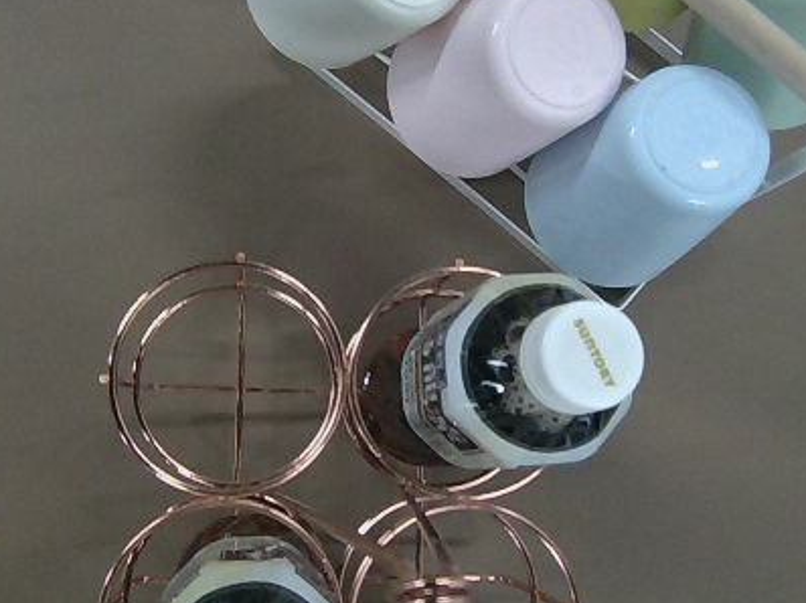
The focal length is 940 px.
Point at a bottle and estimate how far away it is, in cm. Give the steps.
Position in the image: (519, 379)
Opposite edges: (517, 275), (527, 467)
Apparent size = sqrt((527 - 517)**2 + (467 - 275)**2) = 192 px
True size ~ 6.9 cm
Distance from the camera = focal length * true size / apparent size = 940 * 6.9 / 192 = 33.8 cm
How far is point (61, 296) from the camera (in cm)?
49.2
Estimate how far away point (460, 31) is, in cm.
34.9
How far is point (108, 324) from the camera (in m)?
0.493
